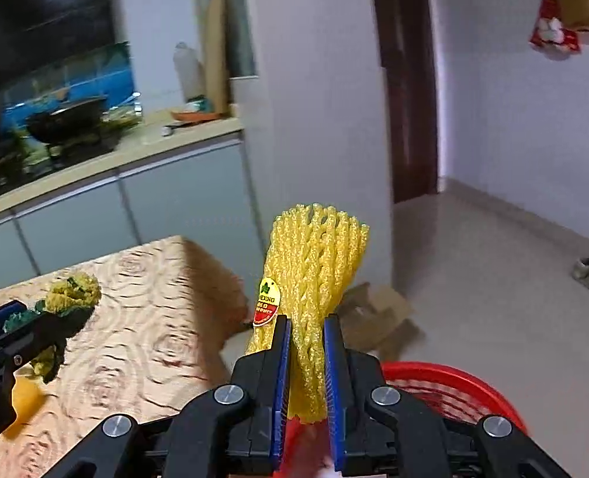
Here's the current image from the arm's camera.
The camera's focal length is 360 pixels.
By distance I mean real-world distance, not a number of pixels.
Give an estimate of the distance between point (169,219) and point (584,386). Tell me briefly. The 3D distance between point (169,219) and point (584,386) comes to 56.4 inches.
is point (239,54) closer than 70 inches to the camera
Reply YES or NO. YES
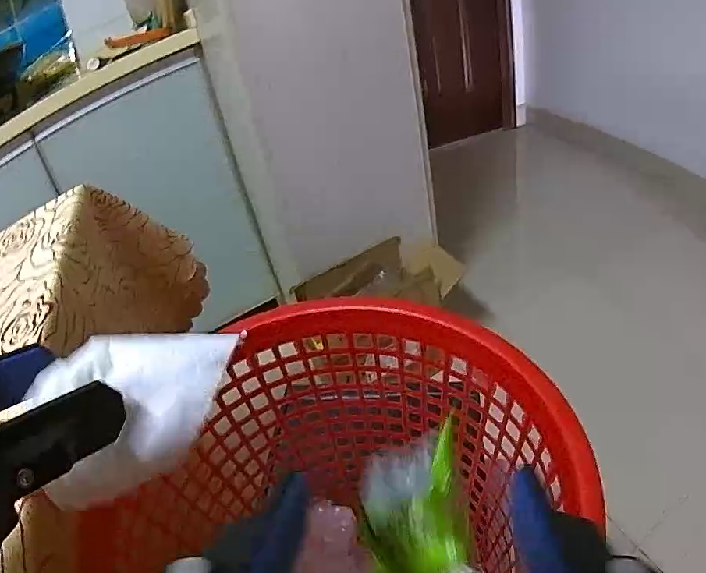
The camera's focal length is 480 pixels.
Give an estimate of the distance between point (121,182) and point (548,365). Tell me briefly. The 3D distance between point (121,182) and point (548,365) comes to 40.2 inches.
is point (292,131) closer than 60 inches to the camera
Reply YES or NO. YES
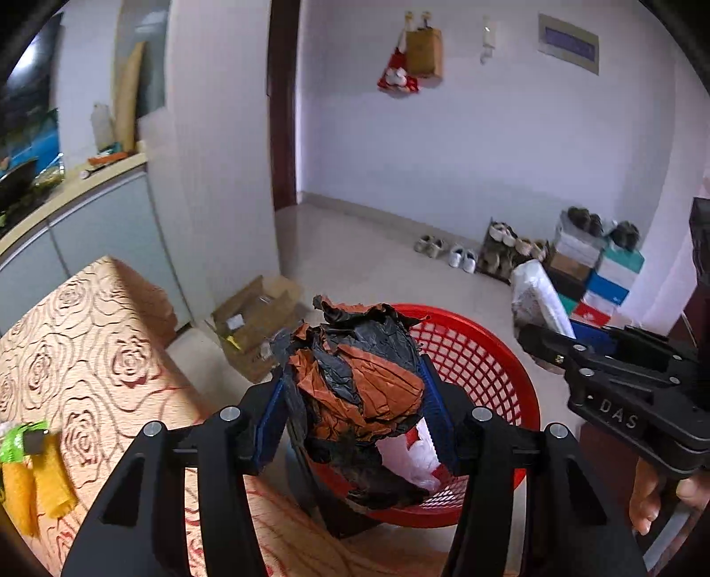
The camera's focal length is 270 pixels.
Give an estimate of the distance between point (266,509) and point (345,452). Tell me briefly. The 3D distance between point (266,509) and point (345,452) comes to 3.4 inches.
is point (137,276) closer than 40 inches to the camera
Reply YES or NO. YES
